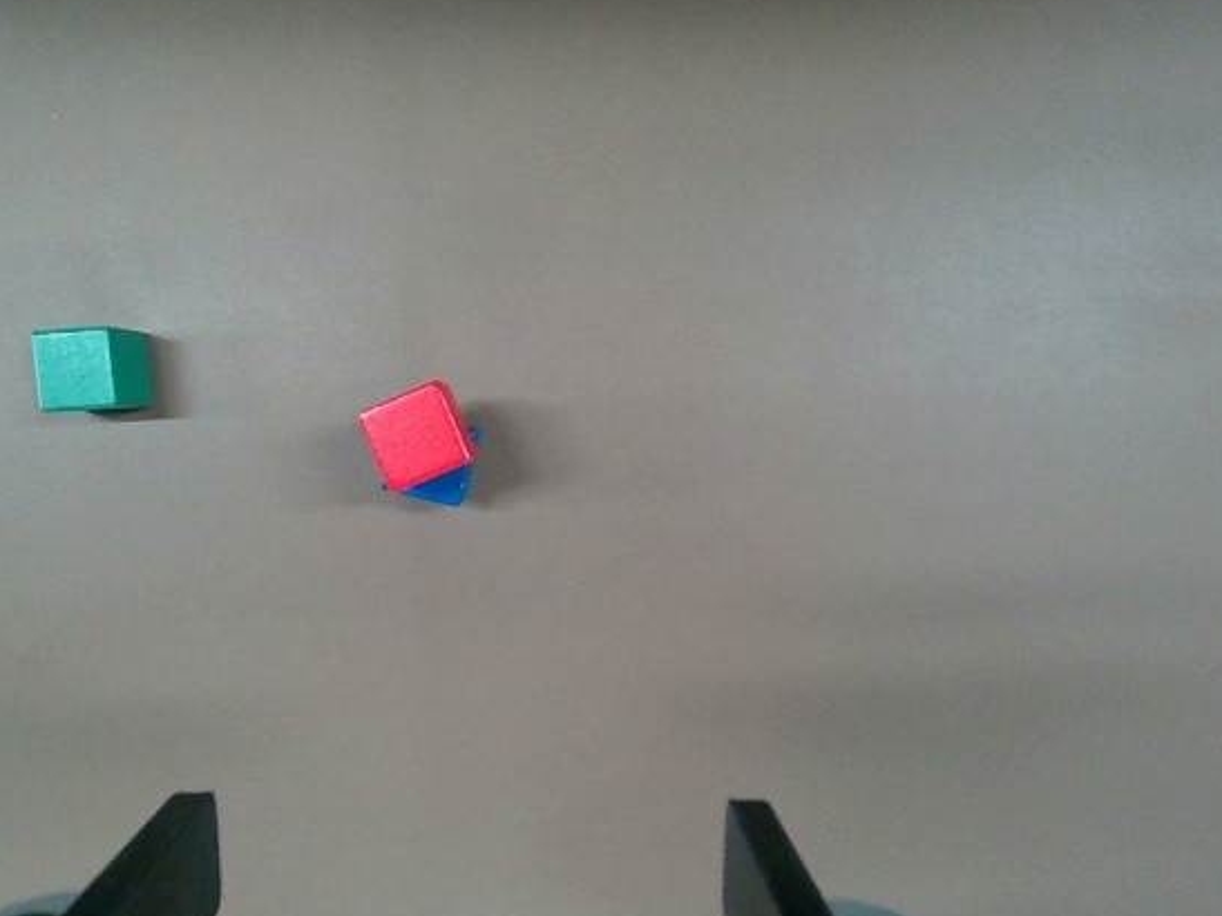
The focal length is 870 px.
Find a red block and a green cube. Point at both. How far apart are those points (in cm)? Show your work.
Red block: at (421, 441), depth ≈ 49.1 cm
Green cube: at (88, 367), depth ≈ 53.1 cm
Offset across the image ≈ 21.7 cm
Depth offset = 53.1 - 49.1 = 4.0 cm
Straight-line distance = √(offset across the image² + depth offset²) = √(21.7² + 4.0²) = 22.1 cm
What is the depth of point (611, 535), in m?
0.583
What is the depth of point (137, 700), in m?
0.605
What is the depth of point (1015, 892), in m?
0.605
